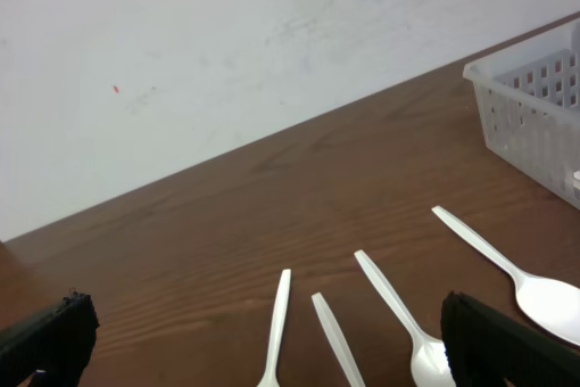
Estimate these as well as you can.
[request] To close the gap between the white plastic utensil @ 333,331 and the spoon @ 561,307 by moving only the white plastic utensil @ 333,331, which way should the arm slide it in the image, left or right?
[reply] right
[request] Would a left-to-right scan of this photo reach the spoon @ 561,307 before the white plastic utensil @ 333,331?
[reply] no
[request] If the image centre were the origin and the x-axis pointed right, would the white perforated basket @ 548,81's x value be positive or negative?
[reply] positive
